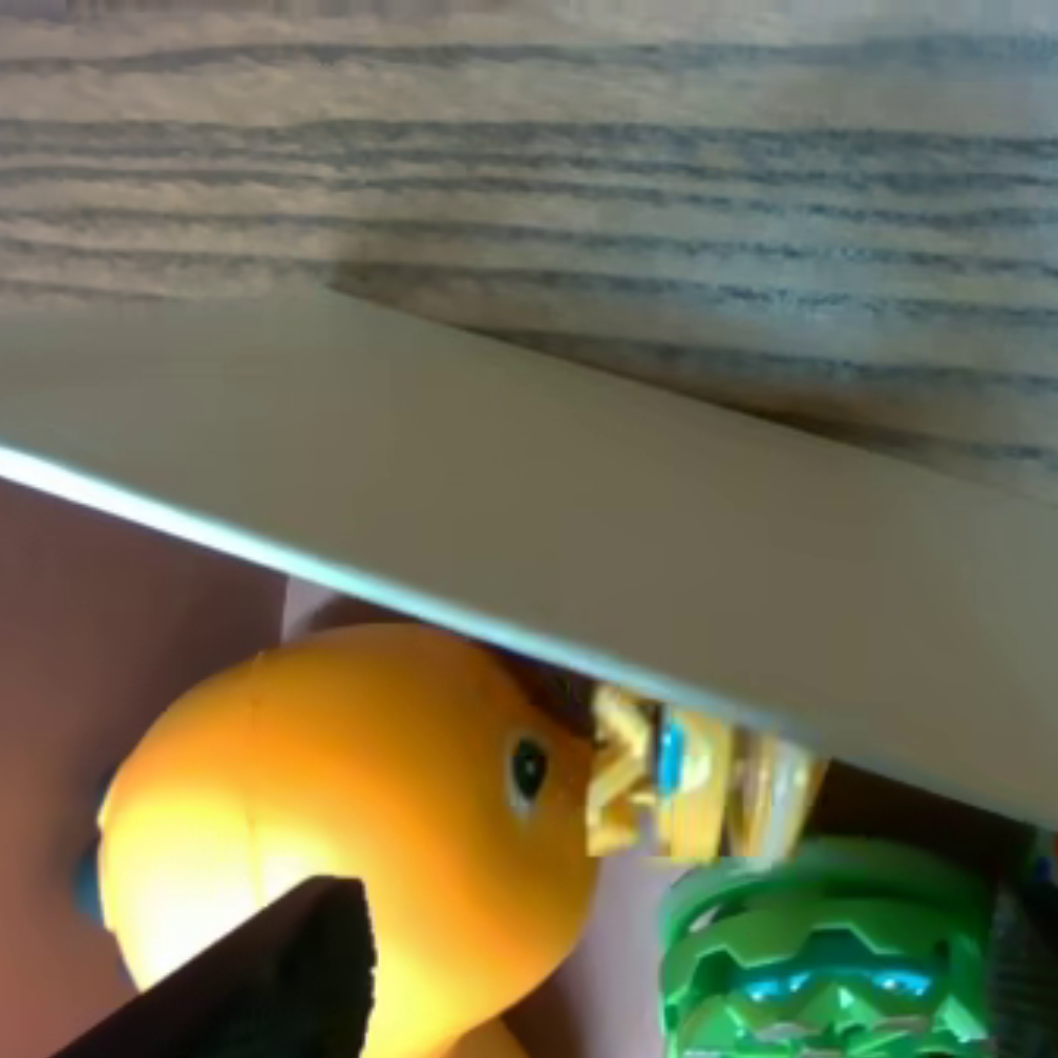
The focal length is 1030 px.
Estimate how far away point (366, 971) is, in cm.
9.6
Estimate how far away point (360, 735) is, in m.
0.13
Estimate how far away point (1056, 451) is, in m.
0.14
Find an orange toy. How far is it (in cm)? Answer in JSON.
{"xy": [351, 760], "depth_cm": 12.8}
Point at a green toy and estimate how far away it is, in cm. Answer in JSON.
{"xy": [820, 980], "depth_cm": 13.2}
